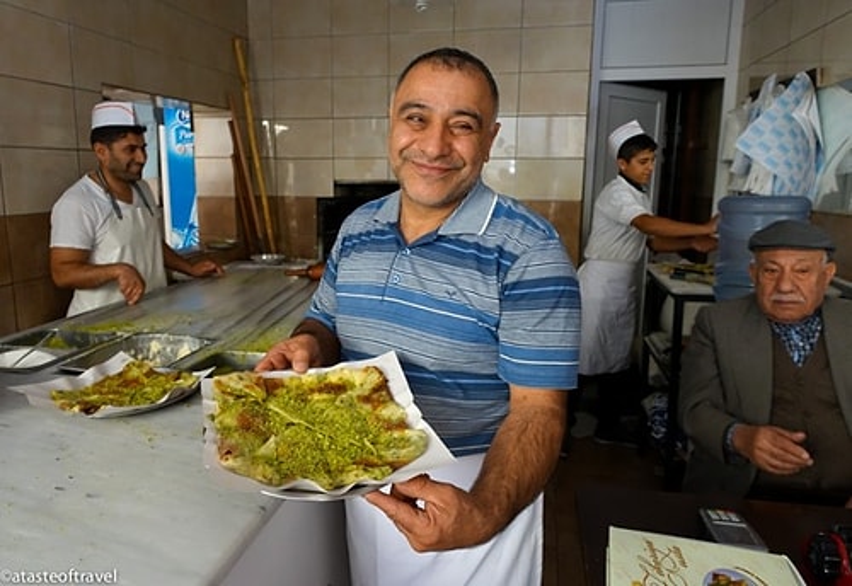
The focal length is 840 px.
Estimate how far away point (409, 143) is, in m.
1.42
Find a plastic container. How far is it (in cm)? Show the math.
Pixel: (740, 234)
Opposite edges: (713, 292), (774, 196)
Apparent size = sqrt((774 - 713)**2 + (292 - 196)**2) = 114 px
True size ~ 36.6 cm
Distance = focal length * true size / apparent size = 840 * 36.6 / 114 = 269.7 cm
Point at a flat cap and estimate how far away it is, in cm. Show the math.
Pixel: (791, 237)
Opposite edges: (748, 239), (830, 237)
Apparent size = sqrt((830 - 748)**2 + (239 - 237)**2) = 82 px
True size ~ 18.0 cm
Distance = focal length * true size / apparent size = 840 * 18.0 / 82 = 184.4 cm
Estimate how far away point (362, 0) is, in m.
3.66
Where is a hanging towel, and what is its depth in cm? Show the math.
Pixel: (788, 140)
Opposite edges: (784, 195), (798, 74)
Apparent size = sqrt((798 - 784)**2 + (195 - 74)**2) = 122 px
True size ~ 37.4 cm
Distance = focal length * true size / apparent size = 840 * 37.4 / 122 = 257.5 cm
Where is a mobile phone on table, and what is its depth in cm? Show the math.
Pixel: (730, 528)
Opposite edges: (699, 511), (767, 549)
Apparent size = sqrt((767 - 699)**2 + (549 - 511)**2) = 78 px
True size ~ 12.3 cm
Distance = focal length * true size / apparent size = 840 * 12.3 / 78 = 132.5 cm
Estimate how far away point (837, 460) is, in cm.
180.9
